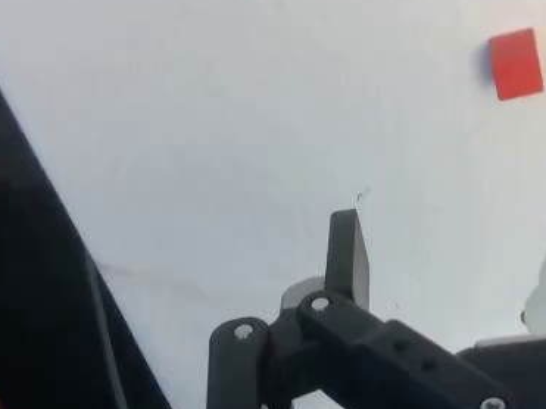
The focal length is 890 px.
Moving sideways, through which edge could the small red cube seen at (517, 63) leave the frame only after the longer trip: left or right?
[A] left [B] right
-> [A] left
Does moving the small red cube seen at (517, 63) to the image centre require increasing its x-coordinate?
[A] no [B] yes
-> [A] no
